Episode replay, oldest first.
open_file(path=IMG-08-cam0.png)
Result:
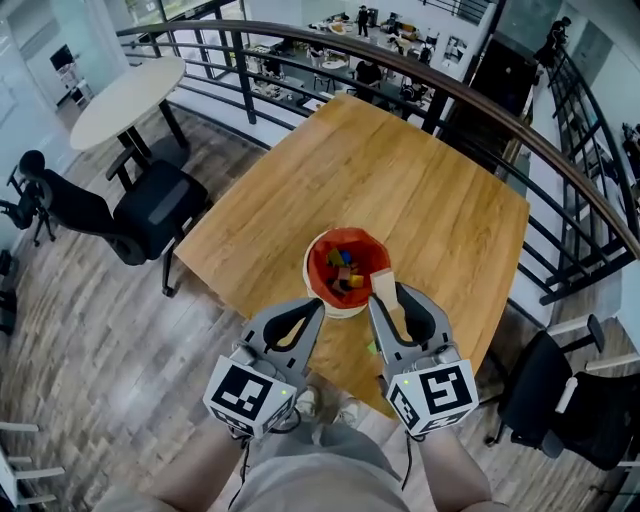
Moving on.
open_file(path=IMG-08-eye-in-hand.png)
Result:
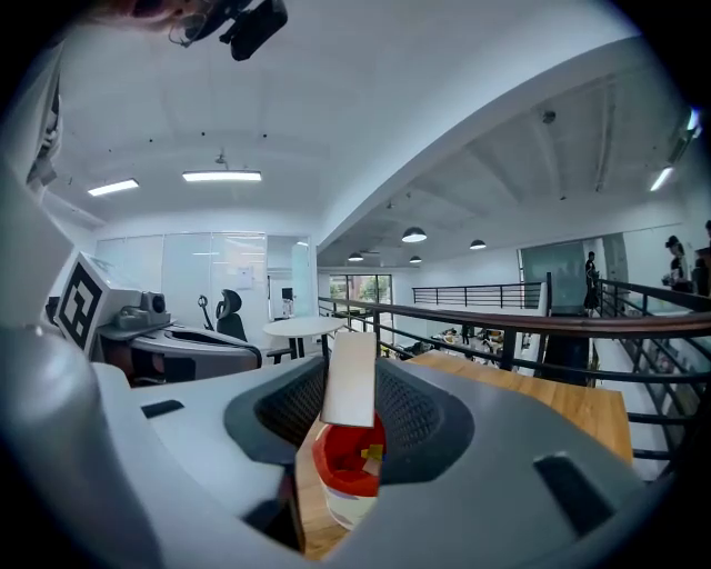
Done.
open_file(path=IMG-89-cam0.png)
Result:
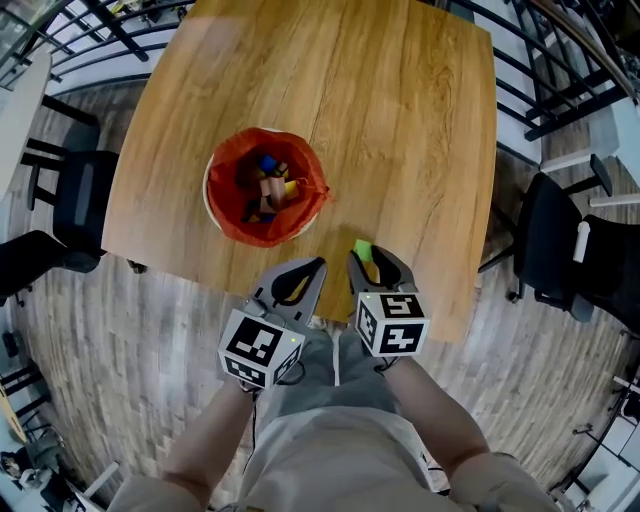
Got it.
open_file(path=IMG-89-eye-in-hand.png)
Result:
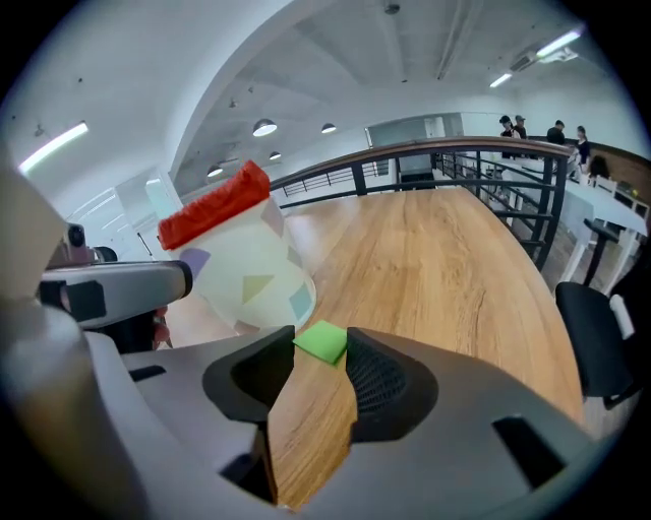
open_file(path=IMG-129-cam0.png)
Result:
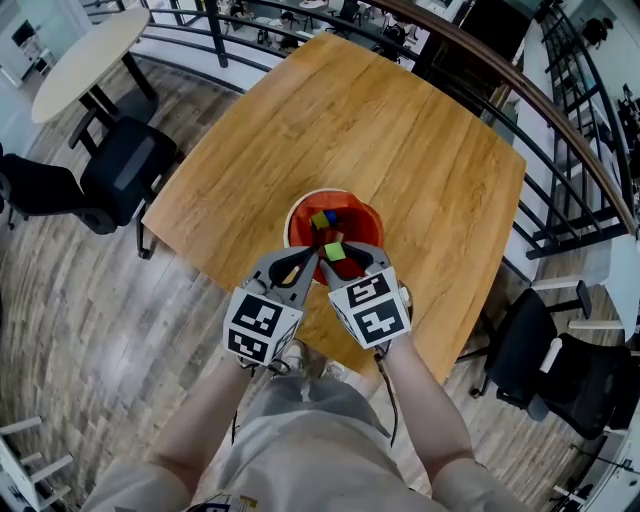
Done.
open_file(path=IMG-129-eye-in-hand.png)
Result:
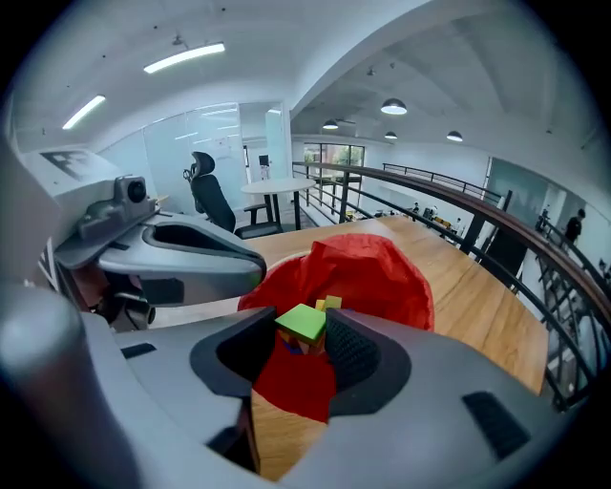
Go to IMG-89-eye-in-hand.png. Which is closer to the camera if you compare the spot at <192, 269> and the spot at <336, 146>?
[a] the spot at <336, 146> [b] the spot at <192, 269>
b
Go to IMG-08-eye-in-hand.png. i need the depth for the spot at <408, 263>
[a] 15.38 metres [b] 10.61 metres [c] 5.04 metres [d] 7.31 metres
d
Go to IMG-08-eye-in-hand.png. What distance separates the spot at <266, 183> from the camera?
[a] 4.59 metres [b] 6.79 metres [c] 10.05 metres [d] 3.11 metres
d
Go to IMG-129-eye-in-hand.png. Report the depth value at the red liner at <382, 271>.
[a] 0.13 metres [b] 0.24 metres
a
